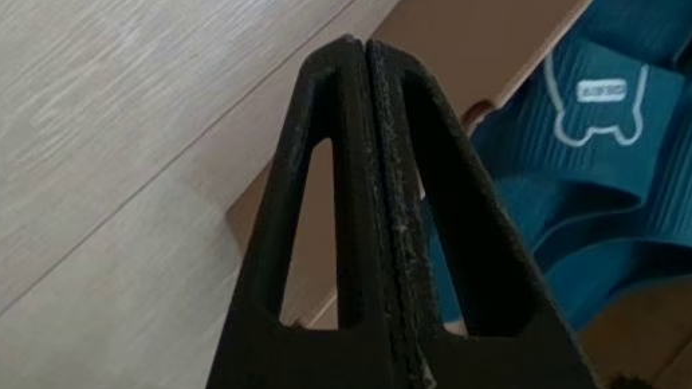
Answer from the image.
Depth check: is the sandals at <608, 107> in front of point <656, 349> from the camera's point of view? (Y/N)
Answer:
Y
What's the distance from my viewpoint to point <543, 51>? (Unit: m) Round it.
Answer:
0.39 m
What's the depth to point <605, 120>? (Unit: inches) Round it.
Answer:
20 in
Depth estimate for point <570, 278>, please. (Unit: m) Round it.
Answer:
0.60 m
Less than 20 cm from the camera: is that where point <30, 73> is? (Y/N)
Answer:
N
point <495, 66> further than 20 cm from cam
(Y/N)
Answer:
Y
